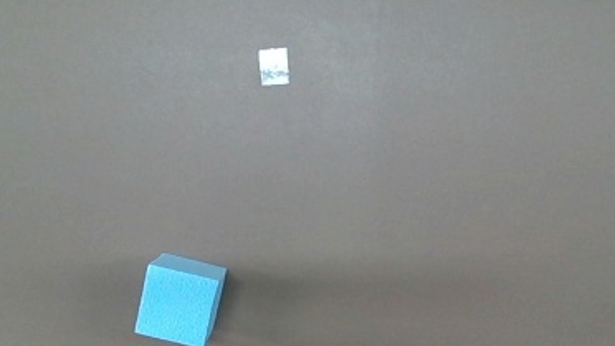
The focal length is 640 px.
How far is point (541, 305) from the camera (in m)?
0.60
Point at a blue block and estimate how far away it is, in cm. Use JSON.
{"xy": [182, 287], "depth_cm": 53.0}
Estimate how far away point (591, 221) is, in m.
0.59
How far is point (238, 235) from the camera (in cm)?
58.3
